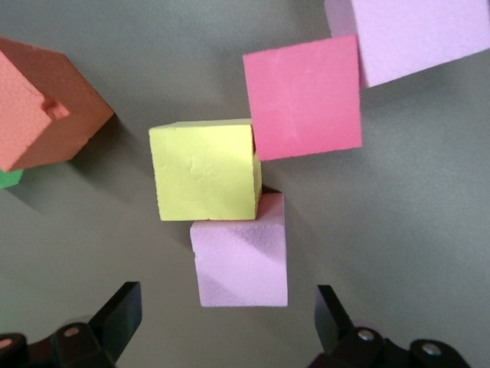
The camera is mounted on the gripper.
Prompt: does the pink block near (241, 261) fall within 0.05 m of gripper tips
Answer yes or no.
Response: yes

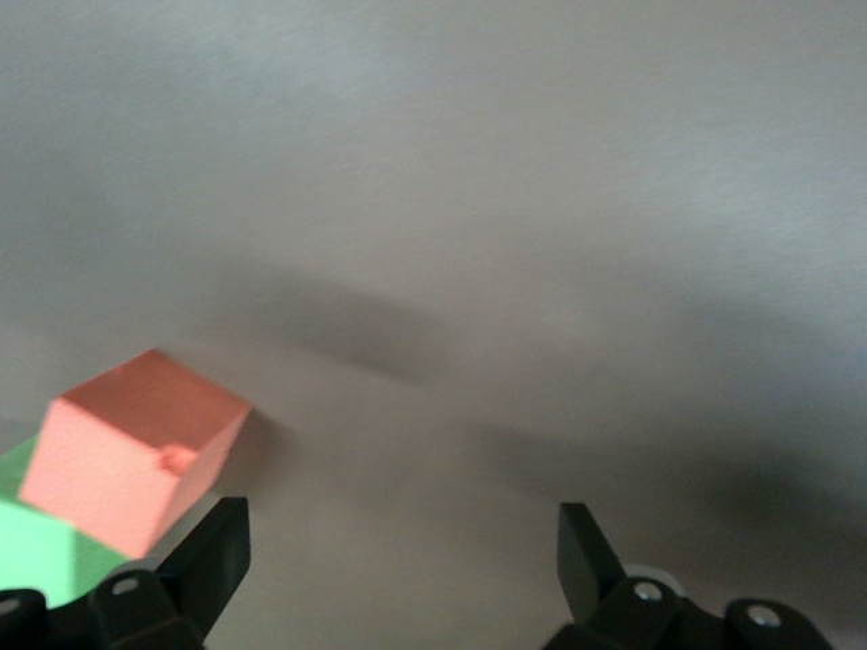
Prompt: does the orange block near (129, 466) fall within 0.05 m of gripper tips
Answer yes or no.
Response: no

